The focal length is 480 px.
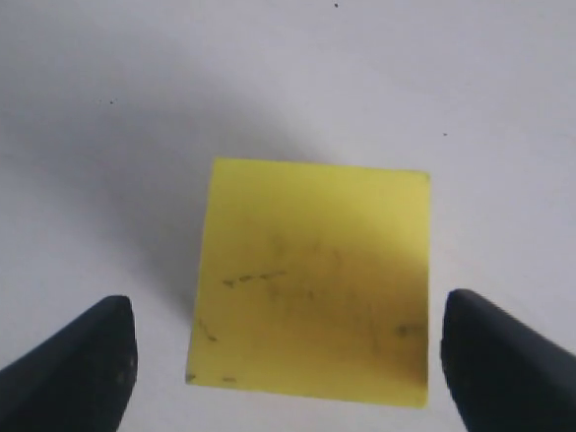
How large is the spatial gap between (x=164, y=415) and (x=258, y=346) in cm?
7.8

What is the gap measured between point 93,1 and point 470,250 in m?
0.192

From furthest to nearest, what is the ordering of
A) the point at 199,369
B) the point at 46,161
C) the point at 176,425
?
the point at 46,161 > the point at 176,425 > the point at 199,369

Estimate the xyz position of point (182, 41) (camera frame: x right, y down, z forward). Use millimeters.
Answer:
(-46, -76, 207)

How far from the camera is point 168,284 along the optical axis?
18.9cm

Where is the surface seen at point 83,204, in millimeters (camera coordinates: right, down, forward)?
(-83, -5, 196)

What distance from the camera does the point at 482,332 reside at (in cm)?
10.0

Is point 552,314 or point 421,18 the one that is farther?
point 421,18

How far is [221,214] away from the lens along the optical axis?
132 mm

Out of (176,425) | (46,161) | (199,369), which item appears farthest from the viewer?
(46,161)

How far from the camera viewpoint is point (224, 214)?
13.1 cm

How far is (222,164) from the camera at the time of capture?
5.31 inches

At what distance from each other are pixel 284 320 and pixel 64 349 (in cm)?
5.3

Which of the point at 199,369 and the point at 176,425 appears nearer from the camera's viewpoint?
the point at 199,369

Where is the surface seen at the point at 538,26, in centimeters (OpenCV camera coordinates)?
(10.4, -7.9, 20.1)

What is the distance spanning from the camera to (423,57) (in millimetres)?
201

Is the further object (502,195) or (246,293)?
(502,195)

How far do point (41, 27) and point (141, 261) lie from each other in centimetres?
11.5

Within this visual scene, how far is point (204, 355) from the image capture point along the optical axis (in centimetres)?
12.4

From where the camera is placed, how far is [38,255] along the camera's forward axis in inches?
7.62

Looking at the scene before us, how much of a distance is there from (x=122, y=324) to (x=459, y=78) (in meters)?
0.161

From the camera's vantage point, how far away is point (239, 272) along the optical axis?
128mm
